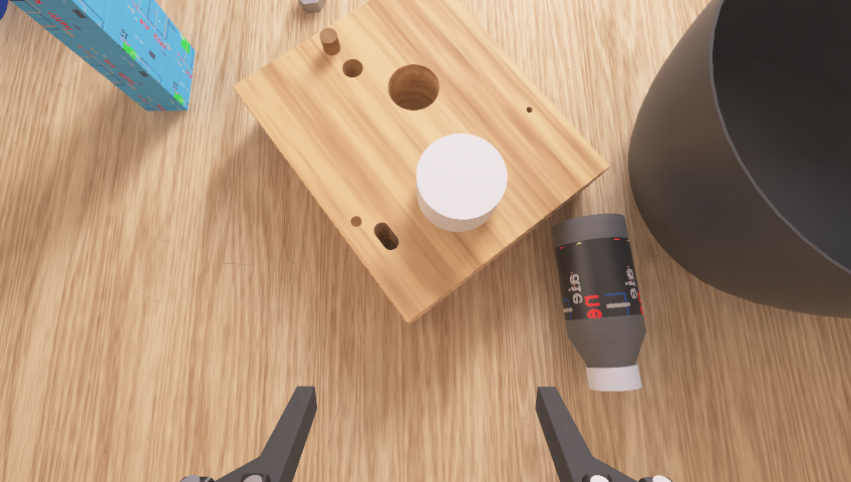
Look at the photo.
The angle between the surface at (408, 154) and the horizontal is 0 degrees.
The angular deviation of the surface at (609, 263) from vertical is 89 degrees.
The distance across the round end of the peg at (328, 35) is 11 millimeters.
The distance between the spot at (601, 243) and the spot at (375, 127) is 158 millimeters.
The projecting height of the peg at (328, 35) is 12 millimeters.
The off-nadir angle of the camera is 12 degrees.
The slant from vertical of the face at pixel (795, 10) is 9 degrees.
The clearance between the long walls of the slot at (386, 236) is 10 millimeters.
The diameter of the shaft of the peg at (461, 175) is 50 millimeters.
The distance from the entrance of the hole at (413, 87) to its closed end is 42 millimeters.
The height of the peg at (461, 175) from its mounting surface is 28 millimeters.
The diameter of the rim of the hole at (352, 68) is 14 millimeters.
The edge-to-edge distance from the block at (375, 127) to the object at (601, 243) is 7 millimeters.
